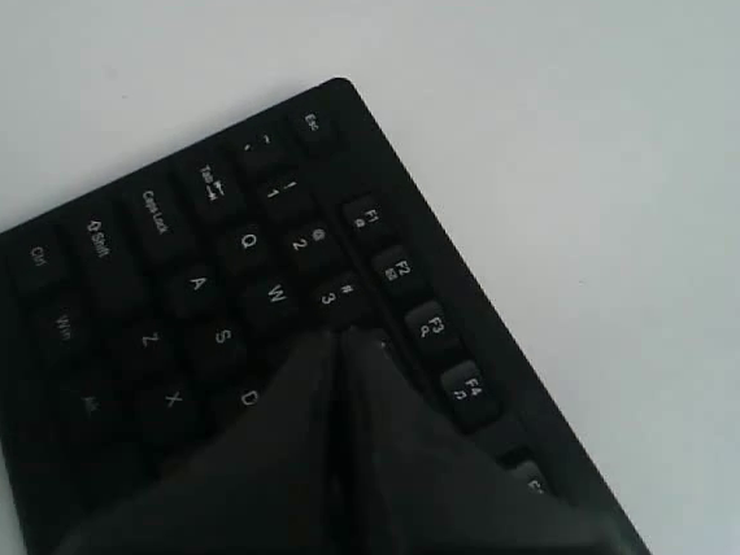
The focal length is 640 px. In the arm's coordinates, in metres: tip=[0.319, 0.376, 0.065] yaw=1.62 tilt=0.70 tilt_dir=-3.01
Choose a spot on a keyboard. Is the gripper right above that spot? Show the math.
Keyboard: pixel (140, 310)
Where the gripper would land: (344, 426)
Error right in the image ≈ -0.061 m
Error up in the image ≈ 0.031 m
Image right, in the arm's axes = (cos(yaw), sin(yaw)) = (cos(1.62), sin(1.62)) = (-0.049, 0.999)
Image up, in the arm's axes = (-sin(yaw), cos(yaw)) = (-0.999, -0.049)
Move = error right * image right + error up * image up = -0.061 * (-0.049, 0.999) + 0.031 * (-0.999, -0.049) = (-0.028, -0.062) m
New position = tip + move = (0.319, 0.376) + (-0.028, -0.062) = (0.291, 0.314) m
Distance to move = sqrt((-0.028)^2 + (-0.062)^2) = 0.068 m
Lined up (within 0.02 m)? 0.068 >= 0.02, so no
